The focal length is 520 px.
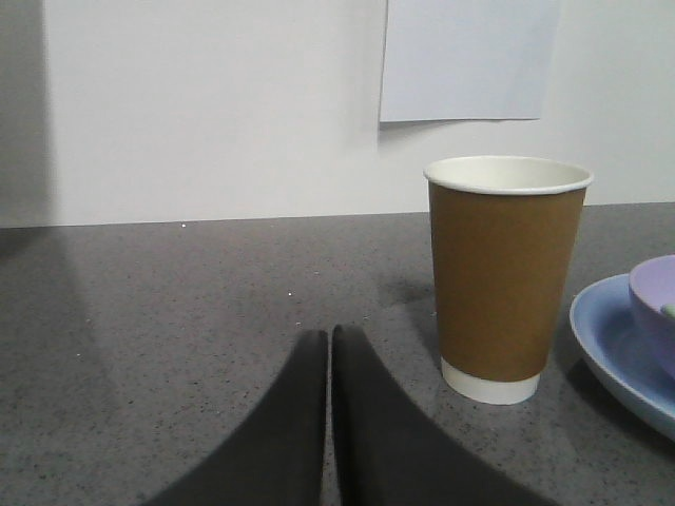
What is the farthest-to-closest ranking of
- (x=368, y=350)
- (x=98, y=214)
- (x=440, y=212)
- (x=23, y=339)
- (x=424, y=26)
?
(x=98, y=214), (x=424, y=26), (x=23, y=339), (x=440, y=212), (x=368, y=350)

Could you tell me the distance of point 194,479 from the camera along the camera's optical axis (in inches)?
2.50

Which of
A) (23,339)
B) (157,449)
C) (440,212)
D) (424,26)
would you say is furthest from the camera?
(424,26)

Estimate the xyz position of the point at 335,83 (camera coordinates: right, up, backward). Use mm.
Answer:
(7, 166, -600)

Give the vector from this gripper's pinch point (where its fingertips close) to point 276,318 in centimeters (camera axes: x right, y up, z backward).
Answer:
(-3.9, -3.6, -25.5)

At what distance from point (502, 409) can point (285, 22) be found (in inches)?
18.13

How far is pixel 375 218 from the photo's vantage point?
0.59 metres

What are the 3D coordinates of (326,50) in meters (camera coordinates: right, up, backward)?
(-0.004, 0.200, -0.588)

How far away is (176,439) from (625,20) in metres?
0.63

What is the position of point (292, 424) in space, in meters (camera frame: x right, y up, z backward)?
(-0.006, -0.029, -0.077)

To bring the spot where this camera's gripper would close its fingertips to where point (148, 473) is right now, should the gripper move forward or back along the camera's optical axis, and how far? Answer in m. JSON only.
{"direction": "forward", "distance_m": 0.118}

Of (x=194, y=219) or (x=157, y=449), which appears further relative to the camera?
(x=194, y=219)

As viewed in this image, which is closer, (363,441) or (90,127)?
(363,441)

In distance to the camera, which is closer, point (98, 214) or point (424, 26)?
point (424, 26)

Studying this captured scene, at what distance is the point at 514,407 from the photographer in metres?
0.28

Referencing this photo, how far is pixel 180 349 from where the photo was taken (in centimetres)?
33.7

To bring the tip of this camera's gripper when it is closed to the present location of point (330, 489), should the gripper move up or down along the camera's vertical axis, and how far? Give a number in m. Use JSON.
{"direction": "down", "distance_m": 0.085}

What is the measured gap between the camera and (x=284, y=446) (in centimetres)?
7.1

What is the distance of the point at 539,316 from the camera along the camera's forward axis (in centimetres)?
28.0

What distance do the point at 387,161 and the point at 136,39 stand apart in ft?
1.03

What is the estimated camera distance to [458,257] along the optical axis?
0.28 metres

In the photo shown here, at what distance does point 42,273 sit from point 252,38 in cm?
32.4

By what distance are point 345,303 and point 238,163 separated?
0.29 meters

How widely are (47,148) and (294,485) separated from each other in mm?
643

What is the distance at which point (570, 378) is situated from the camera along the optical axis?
1.003 ft

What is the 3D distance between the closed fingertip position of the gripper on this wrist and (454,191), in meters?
0.17

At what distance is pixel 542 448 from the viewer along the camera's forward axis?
0.831ft
